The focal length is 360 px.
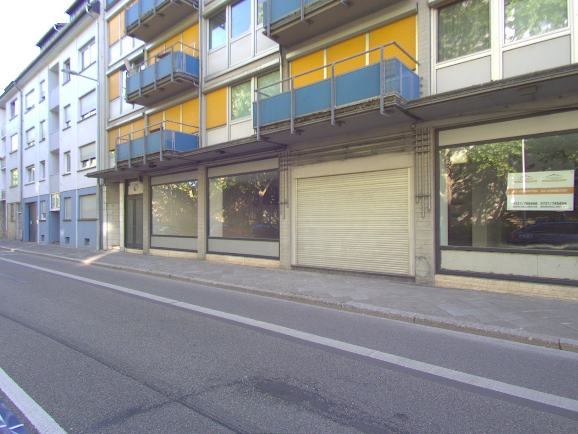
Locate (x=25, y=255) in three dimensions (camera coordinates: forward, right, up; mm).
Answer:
(18746, -14129, -2016)

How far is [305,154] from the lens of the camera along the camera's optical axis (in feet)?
33.5

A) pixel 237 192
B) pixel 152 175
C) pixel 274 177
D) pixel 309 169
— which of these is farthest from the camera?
pixel 237 192

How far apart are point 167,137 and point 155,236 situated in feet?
15.7

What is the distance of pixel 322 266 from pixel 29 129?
28.2 metres

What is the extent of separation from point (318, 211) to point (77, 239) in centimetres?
1691

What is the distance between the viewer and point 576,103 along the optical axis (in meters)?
6.49

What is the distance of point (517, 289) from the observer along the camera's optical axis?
7.02 meters

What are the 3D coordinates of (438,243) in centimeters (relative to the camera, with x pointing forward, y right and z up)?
(798, 324, -56)

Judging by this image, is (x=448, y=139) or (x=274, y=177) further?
(x=274, y=177)

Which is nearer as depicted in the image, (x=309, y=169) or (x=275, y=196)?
(x=309, y=169)

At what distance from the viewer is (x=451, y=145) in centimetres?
781

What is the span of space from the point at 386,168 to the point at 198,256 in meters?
7.56

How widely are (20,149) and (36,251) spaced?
43.9 ft

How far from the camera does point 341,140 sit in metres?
9.34

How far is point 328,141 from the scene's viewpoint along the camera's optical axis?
9.60m

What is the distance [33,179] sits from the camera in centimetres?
2693

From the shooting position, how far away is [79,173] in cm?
2026

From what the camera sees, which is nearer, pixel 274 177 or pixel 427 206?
pixel 427 206

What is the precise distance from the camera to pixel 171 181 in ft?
47.4

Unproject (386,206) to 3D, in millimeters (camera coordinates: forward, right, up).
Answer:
(8746, 2336, 246)

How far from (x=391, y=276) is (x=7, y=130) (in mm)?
36576

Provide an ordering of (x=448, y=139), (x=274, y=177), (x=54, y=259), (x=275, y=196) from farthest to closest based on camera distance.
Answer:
(x=275, y=196)
(x=54, y=259)
(x=274, y=177)
(x=448, y=139)
